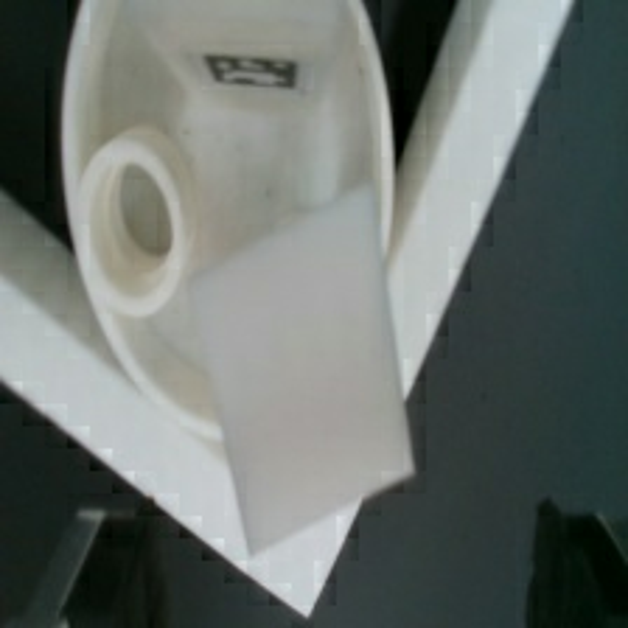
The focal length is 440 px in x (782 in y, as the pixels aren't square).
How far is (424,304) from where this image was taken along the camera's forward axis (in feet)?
0.494

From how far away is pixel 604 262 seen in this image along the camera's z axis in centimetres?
18.5

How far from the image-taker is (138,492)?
18.7 cm

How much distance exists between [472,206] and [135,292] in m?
0.111

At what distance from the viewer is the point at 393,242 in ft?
0.493

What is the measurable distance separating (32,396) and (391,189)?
4.97 inches

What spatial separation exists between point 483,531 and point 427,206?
0.363 feet

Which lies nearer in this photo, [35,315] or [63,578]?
[63,578]

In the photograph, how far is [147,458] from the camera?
0.518 ft

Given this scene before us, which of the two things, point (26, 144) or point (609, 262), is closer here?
point (26, 144)

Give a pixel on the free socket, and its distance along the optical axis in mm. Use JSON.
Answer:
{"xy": [127, 225], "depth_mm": 163}

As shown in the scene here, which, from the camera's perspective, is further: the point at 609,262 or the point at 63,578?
the point at 609,262

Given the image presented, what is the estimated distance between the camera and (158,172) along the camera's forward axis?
14.0cm

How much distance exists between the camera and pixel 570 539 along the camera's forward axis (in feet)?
0.246

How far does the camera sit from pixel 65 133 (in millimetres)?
136

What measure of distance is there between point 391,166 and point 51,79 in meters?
0.120

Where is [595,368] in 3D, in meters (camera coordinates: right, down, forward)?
(0.121, 0.015, 0.195)

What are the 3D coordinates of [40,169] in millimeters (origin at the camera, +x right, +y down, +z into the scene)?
(-102, -29, 163)
